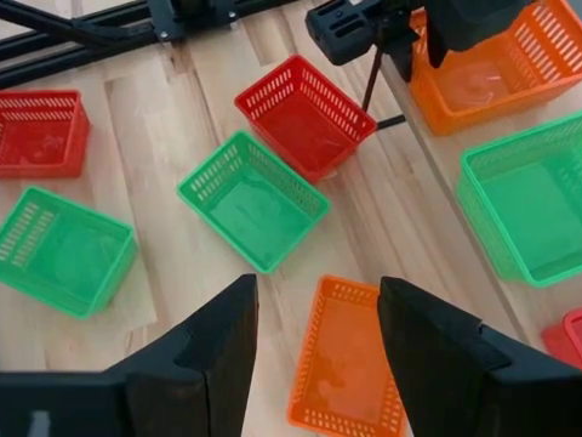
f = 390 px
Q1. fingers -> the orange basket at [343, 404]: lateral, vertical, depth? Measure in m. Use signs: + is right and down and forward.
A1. (+0.055, +0.286, +0.238)

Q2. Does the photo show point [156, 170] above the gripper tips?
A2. yes

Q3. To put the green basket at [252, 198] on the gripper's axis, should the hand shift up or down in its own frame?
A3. down

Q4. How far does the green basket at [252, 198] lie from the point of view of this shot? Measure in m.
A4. 0.519

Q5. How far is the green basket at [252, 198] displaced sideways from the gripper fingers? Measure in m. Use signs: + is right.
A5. -0.053

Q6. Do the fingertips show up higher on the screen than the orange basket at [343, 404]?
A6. yes

